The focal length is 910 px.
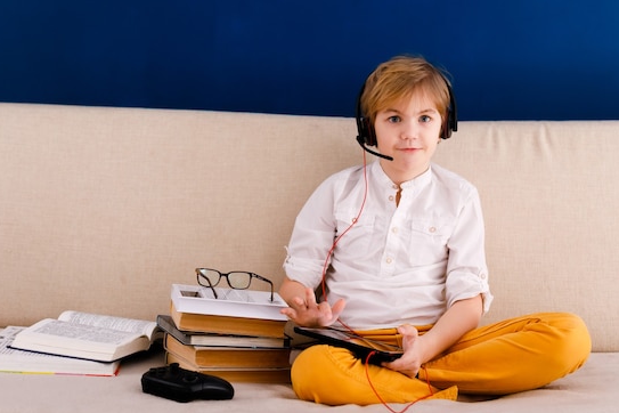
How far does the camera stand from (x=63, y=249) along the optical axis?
7.78 feet

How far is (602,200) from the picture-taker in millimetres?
2305

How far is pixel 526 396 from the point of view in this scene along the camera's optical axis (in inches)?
70.2

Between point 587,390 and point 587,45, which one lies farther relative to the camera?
point 587,45

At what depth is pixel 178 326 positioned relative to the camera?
1902mm

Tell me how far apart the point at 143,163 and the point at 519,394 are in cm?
115

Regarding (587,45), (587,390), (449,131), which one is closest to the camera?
(587,390)

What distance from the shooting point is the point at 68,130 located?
8.01 feet

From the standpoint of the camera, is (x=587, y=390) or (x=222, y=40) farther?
(x=222, y=40)

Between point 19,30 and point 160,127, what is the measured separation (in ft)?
2.61

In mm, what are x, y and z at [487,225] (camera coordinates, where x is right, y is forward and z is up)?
(453, 2304, -48)

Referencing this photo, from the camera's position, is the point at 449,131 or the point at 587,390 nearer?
the point at 587,390

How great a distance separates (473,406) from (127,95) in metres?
1.67

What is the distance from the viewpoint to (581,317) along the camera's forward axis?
224 centimetres

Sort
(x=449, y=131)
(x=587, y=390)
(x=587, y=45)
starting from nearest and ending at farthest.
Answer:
1. (x=587, y=390)
2. (x=449, y=131)
3. (x=587, y=45)

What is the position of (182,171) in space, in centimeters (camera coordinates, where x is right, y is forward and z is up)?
(-33, 241, 9)

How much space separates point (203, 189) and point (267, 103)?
21.6 inches

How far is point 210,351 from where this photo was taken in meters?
1.92

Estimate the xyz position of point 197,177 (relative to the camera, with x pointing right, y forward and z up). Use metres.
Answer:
(-0.29, 2.40, 0.08)

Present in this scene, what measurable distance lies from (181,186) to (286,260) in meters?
0.37

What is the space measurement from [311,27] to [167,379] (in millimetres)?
1409

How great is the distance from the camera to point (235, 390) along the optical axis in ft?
6.04

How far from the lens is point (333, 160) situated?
7.83ft
